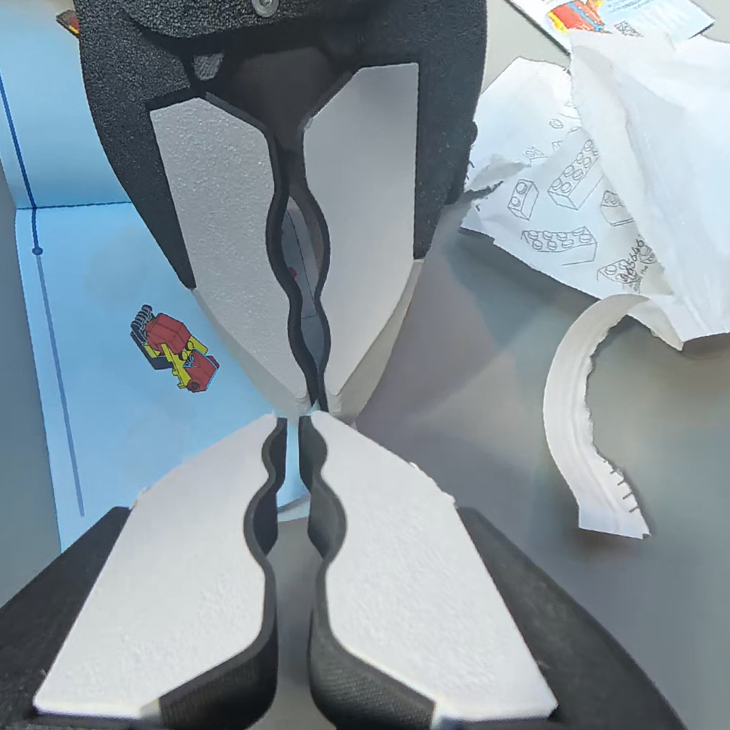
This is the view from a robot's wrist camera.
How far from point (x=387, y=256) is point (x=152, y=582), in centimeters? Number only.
9.7

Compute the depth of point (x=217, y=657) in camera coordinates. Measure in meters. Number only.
0.061

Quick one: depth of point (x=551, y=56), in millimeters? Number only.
340

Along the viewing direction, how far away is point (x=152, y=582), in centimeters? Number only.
7.1

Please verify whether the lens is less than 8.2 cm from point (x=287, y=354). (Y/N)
N

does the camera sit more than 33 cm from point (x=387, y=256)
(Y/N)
N

